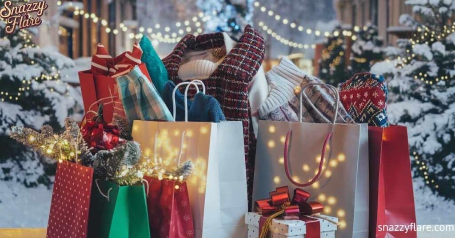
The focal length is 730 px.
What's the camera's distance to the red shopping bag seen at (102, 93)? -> It's 2.14 metres away.
